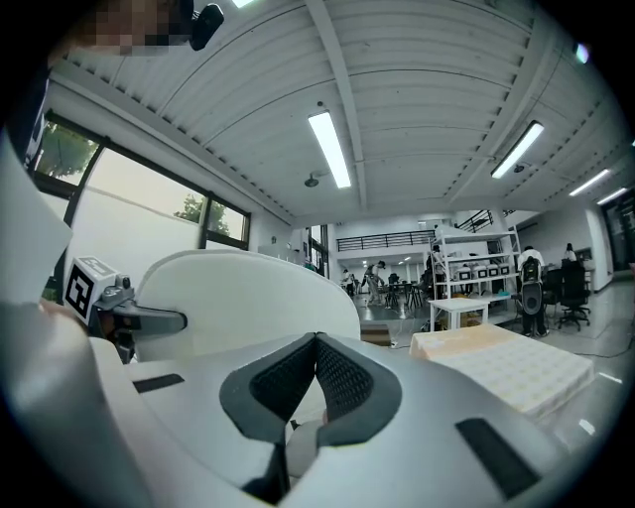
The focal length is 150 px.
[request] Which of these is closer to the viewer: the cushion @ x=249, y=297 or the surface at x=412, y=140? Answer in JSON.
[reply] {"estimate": "cushion @ x=249, y=297"}
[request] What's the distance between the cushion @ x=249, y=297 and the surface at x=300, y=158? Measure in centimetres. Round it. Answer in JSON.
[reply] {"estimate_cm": 221}
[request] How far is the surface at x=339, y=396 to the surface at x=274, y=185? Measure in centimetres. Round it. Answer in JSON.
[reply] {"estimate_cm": 282}
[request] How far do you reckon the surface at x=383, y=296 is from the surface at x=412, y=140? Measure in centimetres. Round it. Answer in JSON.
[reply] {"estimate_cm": 398}
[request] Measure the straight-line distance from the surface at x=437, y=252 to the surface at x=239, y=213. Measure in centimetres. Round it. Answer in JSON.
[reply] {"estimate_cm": 400}
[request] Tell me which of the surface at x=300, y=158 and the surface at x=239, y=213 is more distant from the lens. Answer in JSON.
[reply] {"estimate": "surface at x=239, y=213"}
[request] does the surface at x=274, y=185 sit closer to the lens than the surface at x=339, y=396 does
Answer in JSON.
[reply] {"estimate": false}
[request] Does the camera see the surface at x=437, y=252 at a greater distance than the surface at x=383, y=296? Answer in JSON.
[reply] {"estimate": false}
